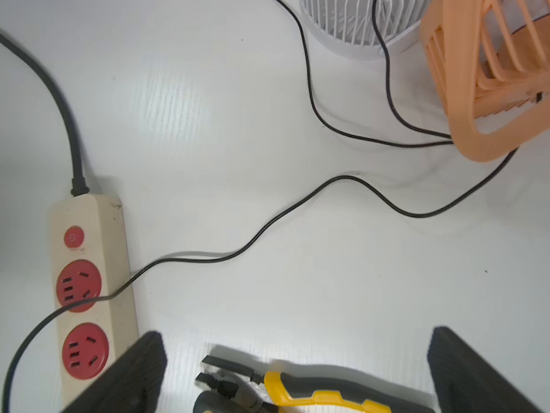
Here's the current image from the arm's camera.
the pliers sideways correction = Left: 3.9 centimetres
